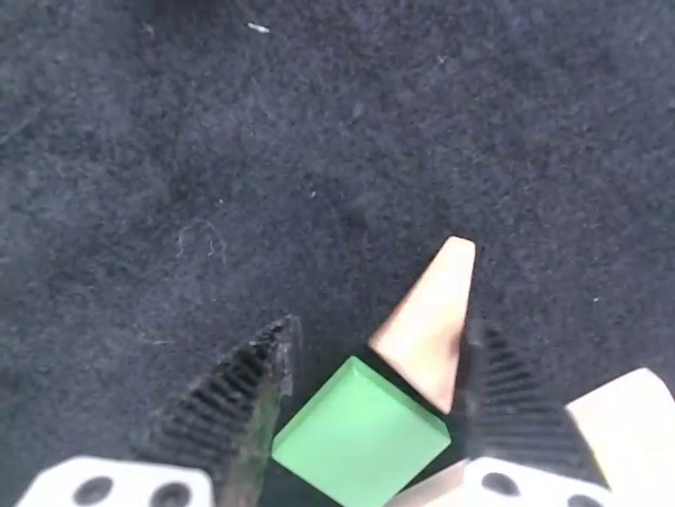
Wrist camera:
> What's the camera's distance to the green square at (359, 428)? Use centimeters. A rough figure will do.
Roughly 13 cm.
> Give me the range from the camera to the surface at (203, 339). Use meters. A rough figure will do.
About 0.14 m.
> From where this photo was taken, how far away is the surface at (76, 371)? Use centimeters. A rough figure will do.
I'd say 14 cm.
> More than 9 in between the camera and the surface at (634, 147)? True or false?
false
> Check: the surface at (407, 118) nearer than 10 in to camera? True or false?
true
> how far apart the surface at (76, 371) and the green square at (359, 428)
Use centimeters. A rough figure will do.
Looks like 8 cm.
